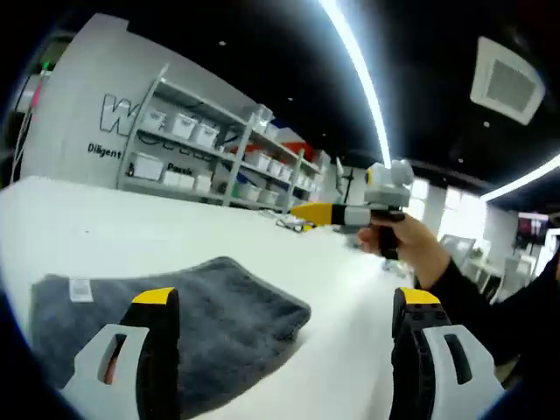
* **depth to the folded grey towel near 188,328:** 5.6 inches.
* **the point at 151,175 depth estimate:** 71.7 inches.
* **foreground pick, the point at 280,282 vs the point at 265,143:** The point at 280,282.
* **camera depth of the point at 331,355:** 6.9 inches.
* **farther from lens, the point at 397,126 or the point at 422,323:** The point at 397,126.
